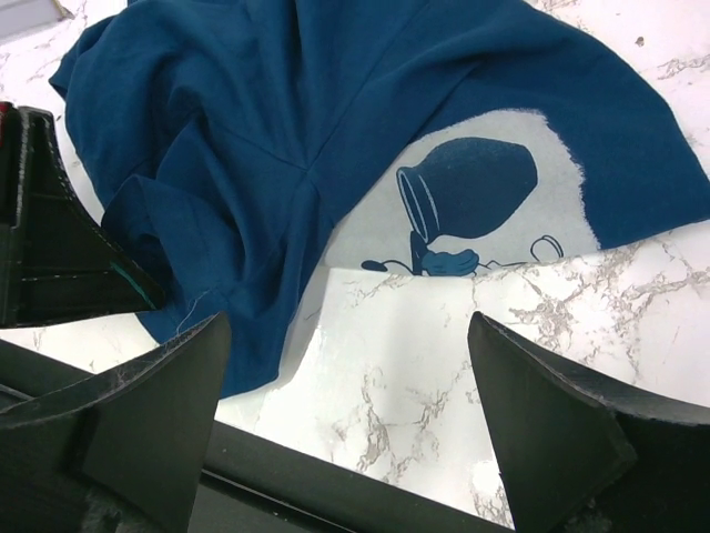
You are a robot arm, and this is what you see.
Tell me the distance from the viewpoint to the spot at pixel (352, 338).
1. 170.4 cm 2. 91.6 cm 3. 26.5 cm 4. 49.2 cm
Answer: 3
Which one is more in the foreground, the spot at pixel (616, 491) or the spot at pixel (685, 129)?
1. the spot at pixel (616, 491) 2. the spot at pixel (685, 129)
Answer: 1
Is the separation between the spot at pixel (185, 324) and the camera under 10 cm?
1. Yes 2. No
Answer: 2
Taking 10 cm as the threshold, is the spot at pixel (691, 354) beyond it from the camera?
1. Yes 2. No
Answer: 1
What is the Euclidean distance between the spot at pixel (616, 491) and the spot at pixel (352, 338)?
1. 9.5 cm 2. 6.5 cm 3. 20.2 cm 4. 13.8 cm
Answer: 3
What depth does the camera see the spot at pixel (364, 351) at?
1. 13.6 cm 2. 26.1 cm 3. 3.7 cm 4. 7.1 cm
Answer: 2
